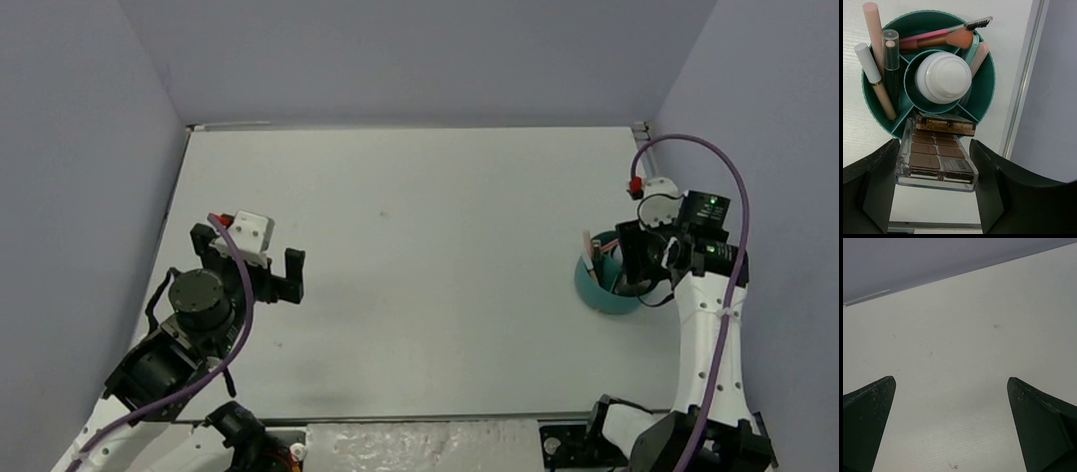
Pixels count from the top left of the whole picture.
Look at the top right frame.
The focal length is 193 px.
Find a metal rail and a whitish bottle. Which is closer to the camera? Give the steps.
Metal rail: at (1021, 97), depth ≈ 34.8 cm
Whitish bottle: at (942, 77), depth ≈ 13.1 cm
Comparison: 13.1 < 34.8
Closer to the camera: whitish bottle
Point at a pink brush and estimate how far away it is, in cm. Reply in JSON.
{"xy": [941, 36], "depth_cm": 21.2}
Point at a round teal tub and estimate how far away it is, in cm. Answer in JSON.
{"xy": [987, 92], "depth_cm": 23.2}
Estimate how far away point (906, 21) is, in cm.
20.3
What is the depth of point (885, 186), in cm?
10.4
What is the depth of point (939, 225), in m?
0.355
